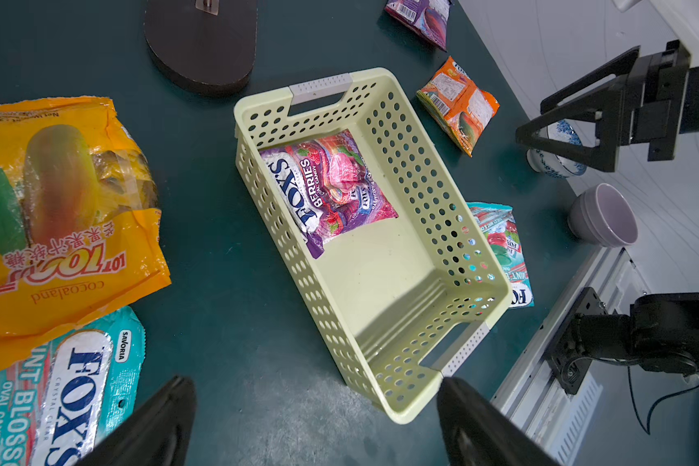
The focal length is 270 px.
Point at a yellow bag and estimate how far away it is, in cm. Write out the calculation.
Position in the image: (45, 215)
Edges: (42, 99), (51, 339)
Span in pixels = sqrt((51 - 42)^2 + (339 - 99)^2) = 240 px
True span: about 16.8 cm
Depth = focal length * true span / span in pixels = 270 * 16.8 / 240 = 18.9 cm
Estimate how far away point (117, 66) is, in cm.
28.4
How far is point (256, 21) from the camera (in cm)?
34.6
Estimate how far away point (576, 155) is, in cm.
23.0
